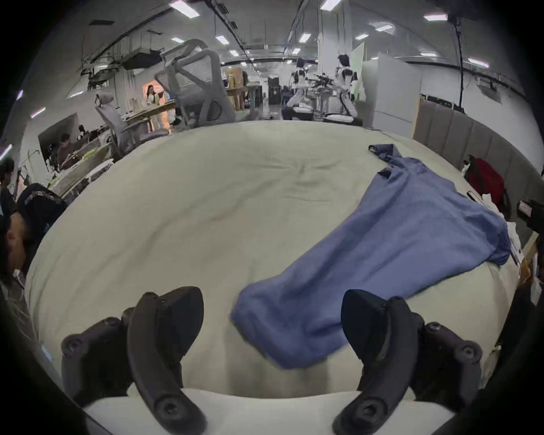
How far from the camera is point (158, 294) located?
0.424 ft

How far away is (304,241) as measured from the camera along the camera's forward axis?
182 mm

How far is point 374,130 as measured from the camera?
79.6cm

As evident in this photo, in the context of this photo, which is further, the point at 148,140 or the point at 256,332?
the point at 148,140

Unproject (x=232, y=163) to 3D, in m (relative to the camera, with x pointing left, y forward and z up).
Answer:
(0.094, 0.356, 0.128)

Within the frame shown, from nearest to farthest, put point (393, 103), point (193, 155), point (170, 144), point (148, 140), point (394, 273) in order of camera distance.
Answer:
point (394, 273)
point (193, 155)
point (170, 144)
point (148, 140)
point (393, 103)

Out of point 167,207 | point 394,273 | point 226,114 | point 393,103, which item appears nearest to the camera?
point 394,273

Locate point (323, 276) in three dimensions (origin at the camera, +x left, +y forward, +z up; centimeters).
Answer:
(-5.0, 14.9, -5.9)

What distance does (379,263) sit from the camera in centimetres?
15.3

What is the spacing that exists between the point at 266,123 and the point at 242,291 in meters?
0.822

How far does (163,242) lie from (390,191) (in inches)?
14.61

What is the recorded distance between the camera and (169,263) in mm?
158

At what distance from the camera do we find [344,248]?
0.170 meters

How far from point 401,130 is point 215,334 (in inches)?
150.31

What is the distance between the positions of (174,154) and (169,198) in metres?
0.310

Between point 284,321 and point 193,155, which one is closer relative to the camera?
point 284,321

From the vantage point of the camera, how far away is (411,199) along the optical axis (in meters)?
0.234

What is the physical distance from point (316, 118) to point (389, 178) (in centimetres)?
371.8

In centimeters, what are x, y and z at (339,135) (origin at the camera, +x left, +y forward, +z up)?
(-27.8, 58.1, 34.3)

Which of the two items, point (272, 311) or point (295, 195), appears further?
point (295, 195)

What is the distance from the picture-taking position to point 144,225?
0.204 m

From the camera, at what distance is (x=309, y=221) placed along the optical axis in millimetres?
207

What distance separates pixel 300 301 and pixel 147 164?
608mm
